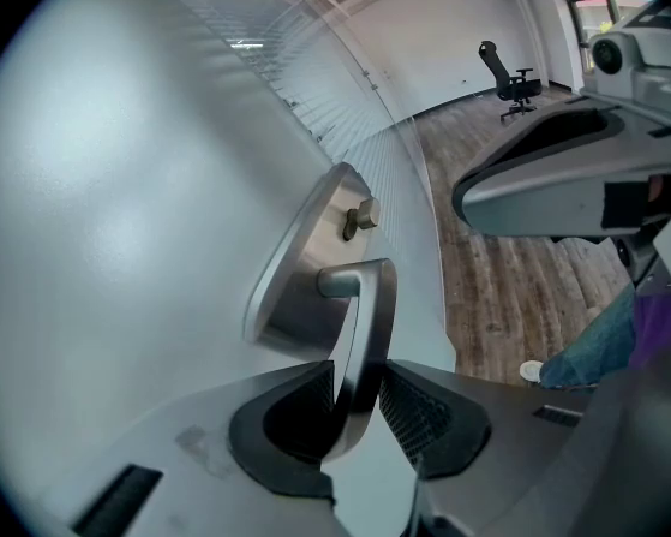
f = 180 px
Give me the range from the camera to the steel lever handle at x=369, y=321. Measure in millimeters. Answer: 89 mm
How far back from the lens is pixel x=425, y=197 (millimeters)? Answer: 1187 mm
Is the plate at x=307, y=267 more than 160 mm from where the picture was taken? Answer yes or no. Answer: no
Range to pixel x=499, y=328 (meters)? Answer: 0.680 m
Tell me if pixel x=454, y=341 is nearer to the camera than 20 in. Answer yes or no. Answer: no
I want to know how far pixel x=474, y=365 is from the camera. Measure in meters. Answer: 0.673 m
